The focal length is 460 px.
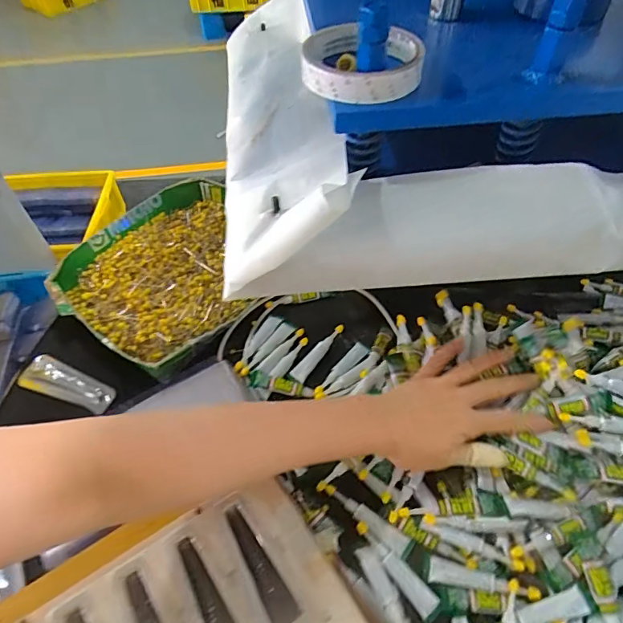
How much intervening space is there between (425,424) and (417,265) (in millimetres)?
128

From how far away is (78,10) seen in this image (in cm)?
179.4

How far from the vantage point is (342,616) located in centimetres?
31.3

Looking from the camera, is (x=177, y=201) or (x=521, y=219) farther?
(x=177, y=201)

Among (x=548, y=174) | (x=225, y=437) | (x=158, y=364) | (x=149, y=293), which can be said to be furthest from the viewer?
(x=149, y=293)

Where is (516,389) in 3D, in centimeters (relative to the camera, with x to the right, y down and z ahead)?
(17.9, 6.8, 40.1)

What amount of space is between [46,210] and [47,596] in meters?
1.21

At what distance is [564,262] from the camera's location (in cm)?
35.9

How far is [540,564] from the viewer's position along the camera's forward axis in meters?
0.35

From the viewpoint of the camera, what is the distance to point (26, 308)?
73.6 cm

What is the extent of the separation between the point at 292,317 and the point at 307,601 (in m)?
0.27

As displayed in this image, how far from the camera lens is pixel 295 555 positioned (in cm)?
33.9

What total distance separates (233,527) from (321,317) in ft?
0.76

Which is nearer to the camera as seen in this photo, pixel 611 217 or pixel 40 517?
pixel 40 517

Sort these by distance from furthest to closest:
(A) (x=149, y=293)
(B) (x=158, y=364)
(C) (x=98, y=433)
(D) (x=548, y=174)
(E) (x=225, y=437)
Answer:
(A) (x=149, y=293) → (B) (x=158, y=364) → (D) (x=548, y=174) → (E) (x=225, y=437) → (C) (x=98, y=433)

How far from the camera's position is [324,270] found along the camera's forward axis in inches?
13.49

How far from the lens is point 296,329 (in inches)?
19.38

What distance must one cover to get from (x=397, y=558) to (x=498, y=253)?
0.25 meters

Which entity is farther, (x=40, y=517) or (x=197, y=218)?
(x=197, y=218)

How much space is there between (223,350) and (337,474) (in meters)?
0.17

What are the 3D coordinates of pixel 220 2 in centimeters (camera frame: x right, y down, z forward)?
(-38.2, -129.7, 192.1)

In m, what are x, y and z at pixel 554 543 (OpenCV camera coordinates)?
(0.186, 0.177, 0.350)

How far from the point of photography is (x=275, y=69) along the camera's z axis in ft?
1.54
